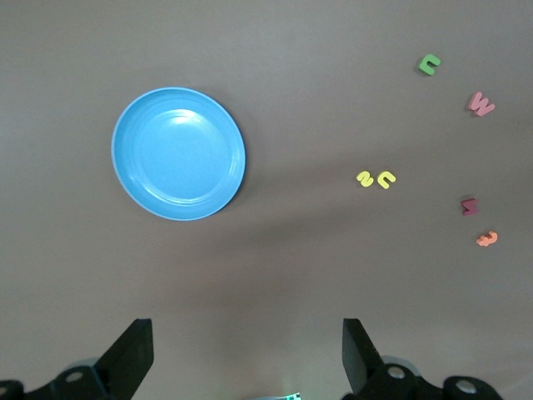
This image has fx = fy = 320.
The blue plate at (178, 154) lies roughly 37.8 cm from the fingertips.
